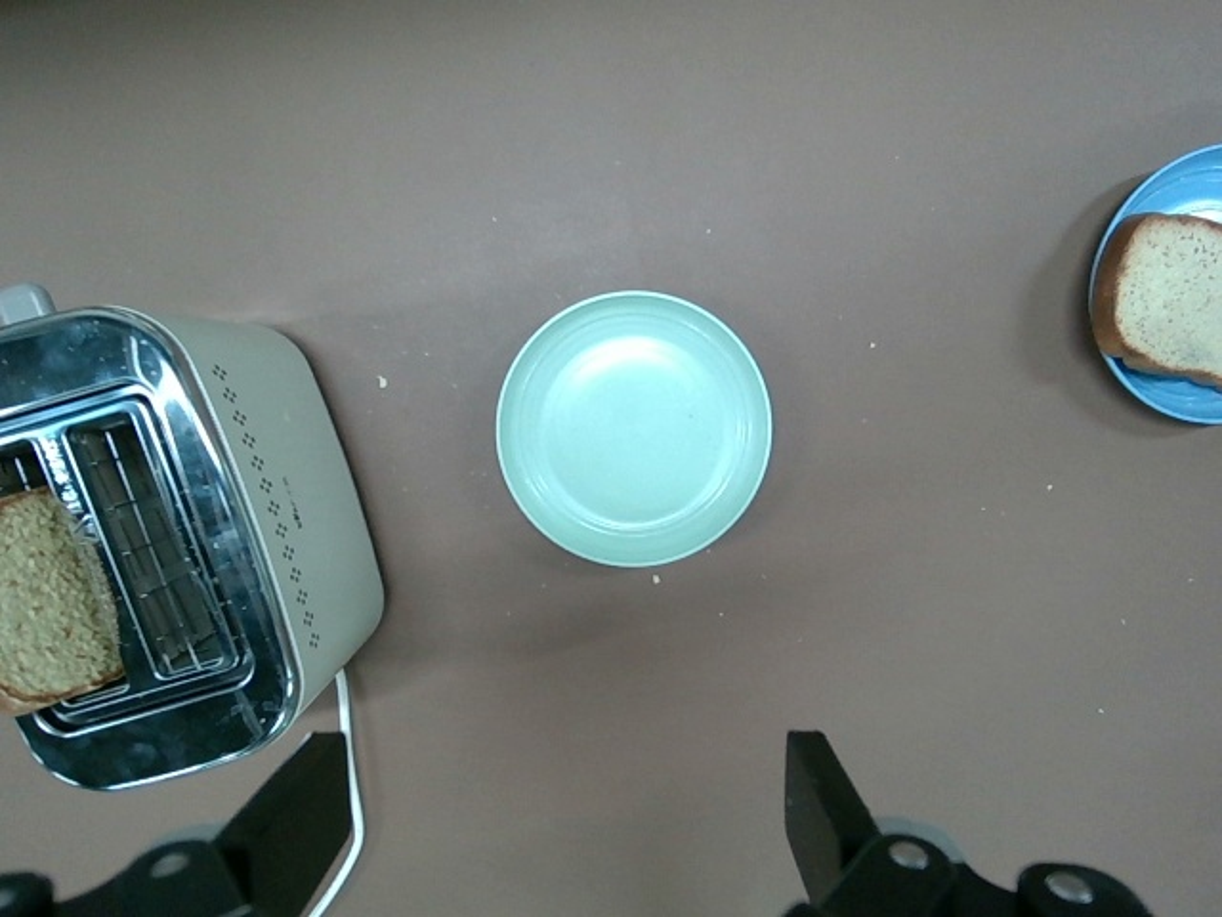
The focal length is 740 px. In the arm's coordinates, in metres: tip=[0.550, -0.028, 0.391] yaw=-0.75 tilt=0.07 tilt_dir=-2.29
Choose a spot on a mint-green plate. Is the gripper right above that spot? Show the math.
Mint-green plate: pixel (634, 415)
Spot straight below the gripper: (602, 468)
Gap right in the picture ≈ 0.025 m
Gap up in the picture ≈ 0.039 m
Picture right, in the arm's axes = (cos(yaw), sin(yaw)) = (cos(-0.75), sin(-0.75)) = (0.732, -0.682)
Picture up, in the arm's axes = (-sin(yaw), cos(yaw)) = (0.682, 0.732)
Move = gap right × picture right + gap up × picture up = 0.025 × (0.732, -0.682) + 0.039 × (0.682, 0.732) = (0.045, 0.011) m
Goal = tip + move = (0.550, -0.028) + (0.045, 0.011) = (0.595, -0.017) m
Distance to move = √(0.045² + 0.011²) = 0.046 m
Lined up (within 0.02 m)? 0.046 ≥ 0.02, so no
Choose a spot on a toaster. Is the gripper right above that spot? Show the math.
Toaster: pixel (180, 434)
Spot straight below the gripper: (602, 468)
Gap right in the picture ≈ -0.208 m
Gap up in the picture ≈ 0.051 m
Picture right, in the arm's axes = (cos(yaw), sin(yaw)) = (cos(-0.75), sin(-0.75)) = (0.732, -0.682)
Picture up, in the arm's axes = (-sin(yaw), cos(yaw)) = (0.682, 0.732)
Move = gap right × picture right + gap up × picture up = -0.208 × (0.732, -0.682) + 0.051 × (0.682, 0.732) = (-0.117, 0.179) m
Goal = tip + move = (0.550, -0.028) + (-0.117, 0.179) = (0.433, 0.151) m
Distance to move = √((-0.117)² + 0.179²) = 0.214 m
Lined up (within 0.02 m)? 0.214 ≥ 0.02, so no
